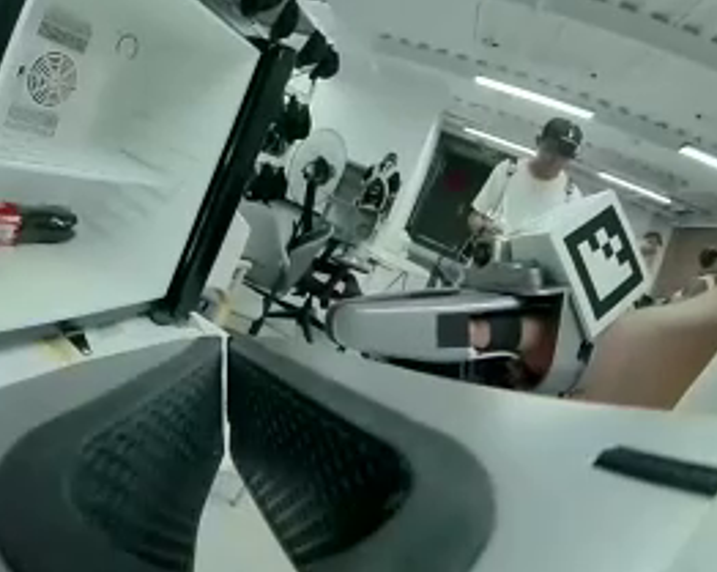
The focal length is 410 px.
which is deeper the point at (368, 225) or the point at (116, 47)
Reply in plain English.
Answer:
Of the pair the point at (368, 225) and the point at (116, 47), the one farther out is the point at (368, 225).
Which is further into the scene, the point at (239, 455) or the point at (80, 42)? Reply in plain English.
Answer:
In this photo, of the point at (239, 455) and the point at (80, 42), the more distant one is the point at (80, 42).
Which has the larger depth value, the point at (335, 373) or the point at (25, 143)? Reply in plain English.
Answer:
Between the point at (335, 373) and the point at (25, 143), the greater distance from the camera belongs to the point at (25, 143).
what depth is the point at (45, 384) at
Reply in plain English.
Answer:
In camera coordinates, the point at (45, 384) has a depth of 7.5 cm.
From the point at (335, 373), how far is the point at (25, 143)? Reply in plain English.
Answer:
Going straight from the point at (335, 373) to the point at (25, 143) covers 57.2 cm.
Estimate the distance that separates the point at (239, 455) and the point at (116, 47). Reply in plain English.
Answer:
Straight-line distance, the point at (239, 455) to the point at (116, 47): 61.7 cm.
